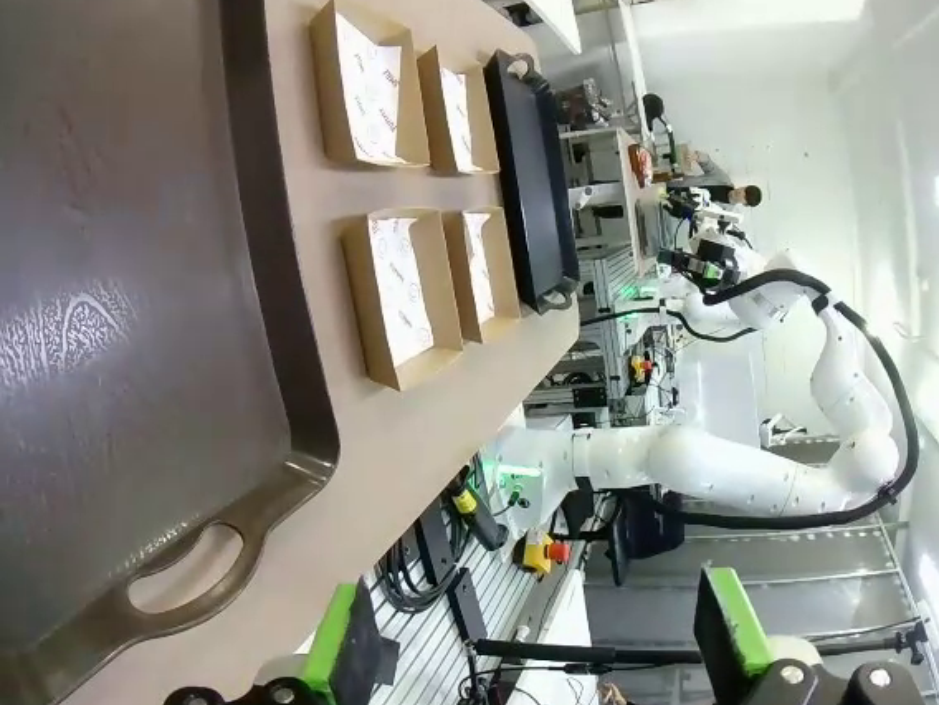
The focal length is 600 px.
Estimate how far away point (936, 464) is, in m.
3.09
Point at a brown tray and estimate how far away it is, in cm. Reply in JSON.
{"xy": [167, 414], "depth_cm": 28.3}
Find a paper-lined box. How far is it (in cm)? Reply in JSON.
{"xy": [493, 278], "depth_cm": 74.3}
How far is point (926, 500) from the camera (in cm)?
324.1
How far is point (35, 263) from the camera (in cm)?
20.3
